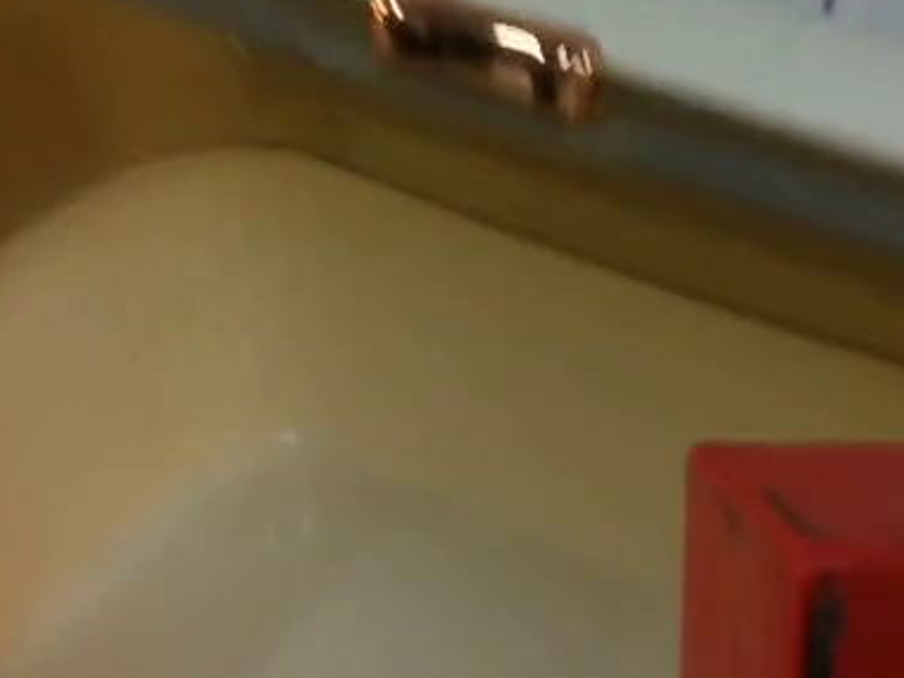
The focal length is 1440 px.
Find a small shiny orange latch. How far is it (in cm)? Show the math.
Location: (541, 65)
Endpoints: (369, 9), (600, 84)
Size in pixels = √((600 - 369)² + (84 - 9)²) = 243 px
Actual size ≈ 4.8 cm
Depth = focal length × actual size / size in pixels = 1440 × 4.8 / 243 = 28.4 cm
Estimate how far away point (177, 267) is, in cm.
46.7
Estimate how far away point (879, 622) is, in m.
0.088
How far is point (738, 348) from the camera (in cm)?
40.9
